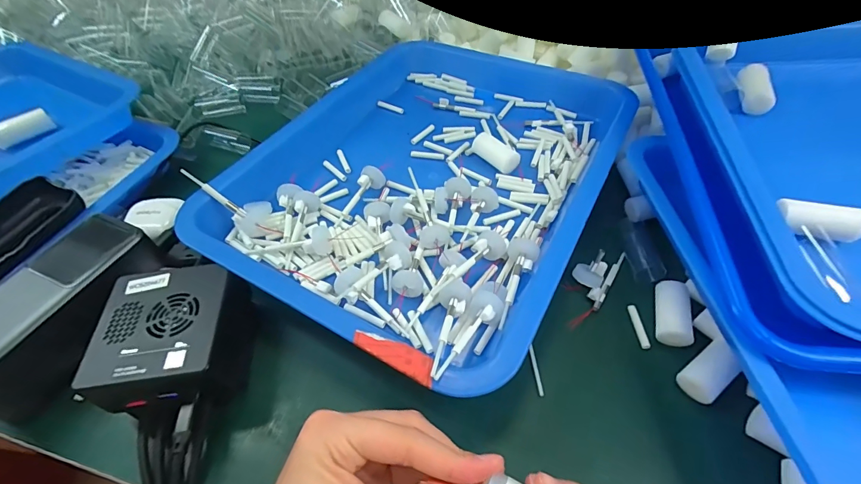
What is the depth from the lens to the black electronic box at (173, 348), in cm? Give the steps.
Opposite edges: (80, 361), (250, 360)
Actual span across the view ≈ 10.6 cm
Apparent span = √((250 − 80)² + (361 − 360)²) = 170 px
Focal length ≈ 400 px
Distance = focal length × actual span ÷ apparent span = 400 × 10.6 ÷ 170 = 24.9 cm
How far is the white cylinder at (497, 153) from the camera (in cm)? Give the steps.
Opposite edges: (474, 138), (516, 167)
Actual span across the view ≈ 4.5 cm
Apparent span = √((516 − 474)² + (167 − 138)²) = 51 px
Distance = focal length × actual span ÷ apparent span = 400 × 4.5 ÷ 51 = 35.3 cm
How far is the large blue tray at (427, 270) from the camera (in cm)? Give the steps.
Opposite edges: (186, 201), (526, 357)
Actual span across the view ≈ 32.0 cm
Apparent span = √((526 − 186)² + (357 − 201)²) = 374 px
Distance = focal length × actual span ÷ apparent span = 400 × 32.0 ÷ 374 = 34.2 cm
